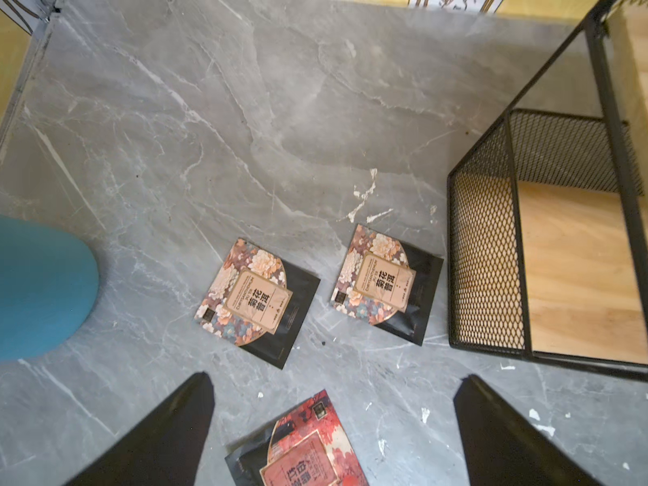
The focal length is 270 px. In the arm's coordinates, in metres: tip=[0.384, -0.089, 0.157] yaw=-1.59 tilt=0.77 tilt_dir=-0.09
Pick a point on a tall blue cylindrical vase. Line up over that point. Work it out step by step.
Tall blue cylindrical vase: pixel (18, 272)
Spot straight below the gripper: (318, 351)
Error right in the picture ~ -0.197 m
Error up in the picture ~ 0.051 m
Picture right, in the arm's axes = (cos(yaw), sin(yaw)) = (cos(-1.59), sin(-1.59)) = (-0.019, -1.000)
Picture up, in the arm's axes = (-sin(yaw), cos(yaw)) = (1.000, -0.019)
Move = error right * picture right + error up * picture up = -0.197 * (-0.019, -1.000) + 0.051 * (1.000, -0.019) = (0.055, 0.196) m
Target = tip + move = (0.384, -0.089) + (0.055, 0.196) = (0.439, 0.107) m
Distance to move = sqrt(0.055**2 + 0.196**2) = 0.204 m
Lined up already (within 0.02 m)? 0.204 >= 0.02, so no
